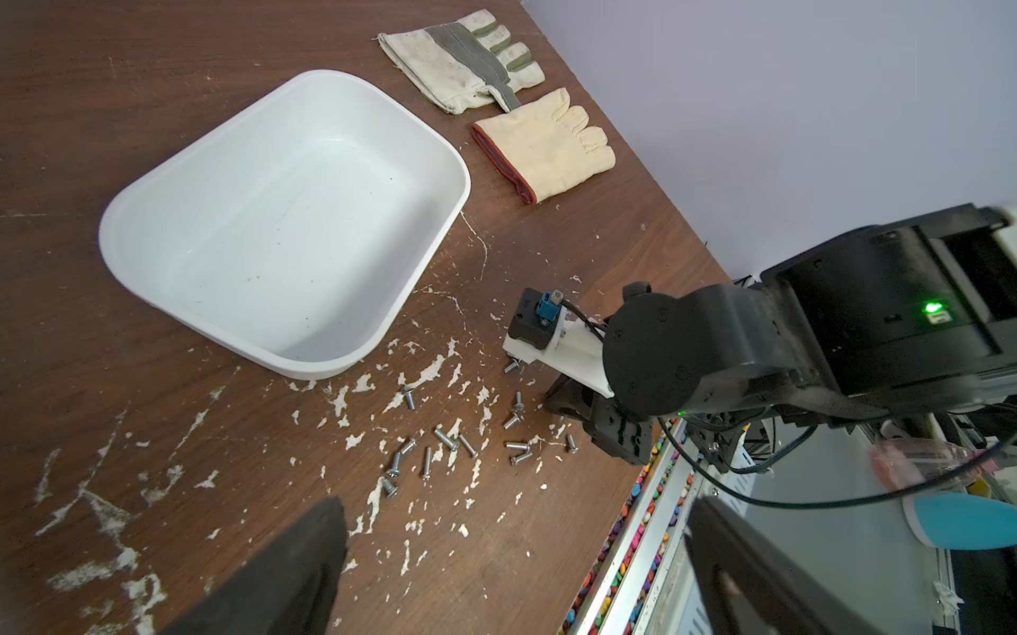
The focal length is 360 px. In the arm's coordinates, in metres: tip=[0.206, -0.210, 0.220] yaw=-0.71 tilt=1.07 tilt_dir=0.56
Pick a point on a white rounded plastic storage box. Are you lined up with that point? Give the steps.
White rounded plastic storage box: at (277, 236)
Spot straight below the gripper: (377, 526)
Gap right in the picture ≈ -0.116 m
Gap up in the picture ≈ 0.196 m
Picture right, in the arm's axes = (cos(yaw), sin(yaw)) = (cos(-0.71), sin(-0.71)) = (0.758, -0.652)
Picture up, in the arm's axes = (-sin(yaw), cos(yaw)) = (0.652, 0.758)
Move = gap right * picture right + gap up * picture up = -0.116 * (0.758, -0.652) + 0.196 * (0.652, 0.758) = (0.040, 0.224) m
Goal = tip + move = (0.206, -0.210) + (0.040, 0.224) = (0.246, 0.014) m
Length of the move = sqrt(0.040^2 + 0.224^2) = 0.228 m
Lined up (within 0.02 m)? 0.228 >= 0.02, so no
